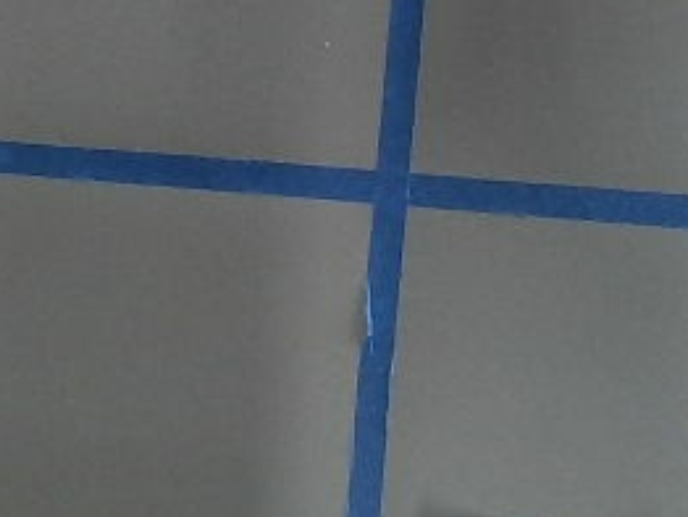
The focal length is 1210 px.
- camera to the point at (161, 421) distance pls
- Its depth is about 36.6 centimetres.
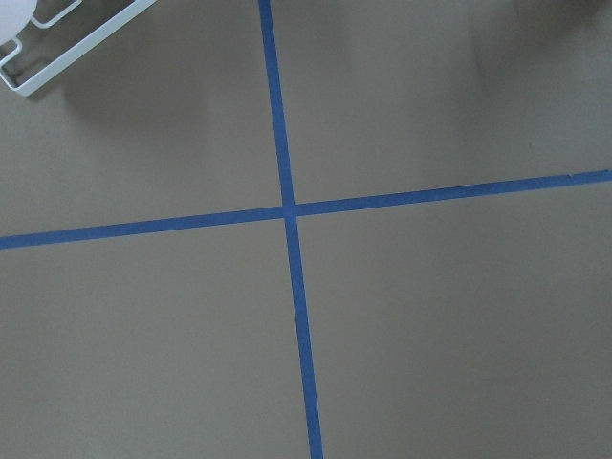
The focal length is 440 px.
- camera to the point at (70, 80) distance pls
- Its depth is about 36.2 centimetres.
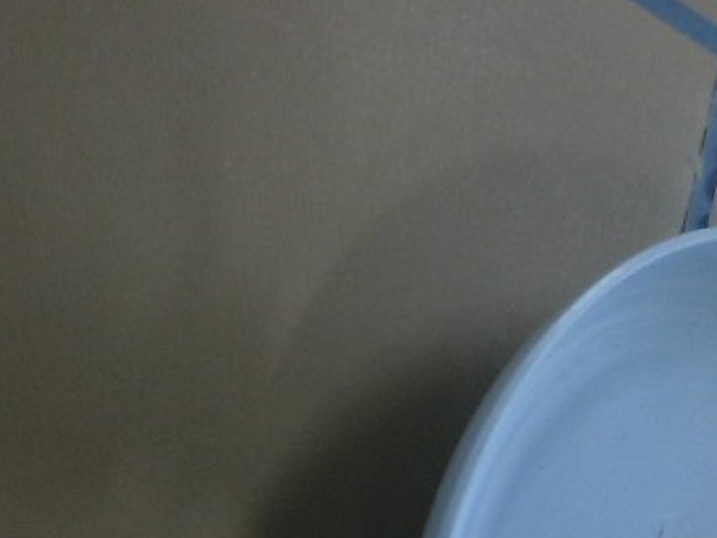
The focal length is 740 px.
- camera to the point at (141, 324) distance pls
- Its depth is about 16.2 centimetres.
